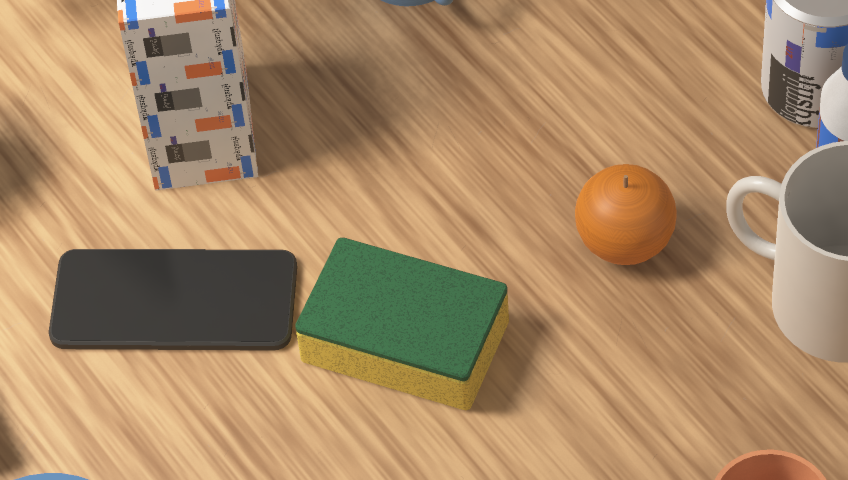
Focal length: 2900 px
Query: Checking: how far is the phone at 174,299 from my camera right now? (Unit: meters) A rough figure will do. Digits only.
Result: 1.8
Query: what's the real distance the mug at 798,262 to the phone at 174,299
(Unit: meters) A rough figure will do. Digits only.
Result: 0.4
Query: Quick one: depth of the sponge at 403,323? (Unit: meters) A rough figure will do. Digits only.
Result: 1.8
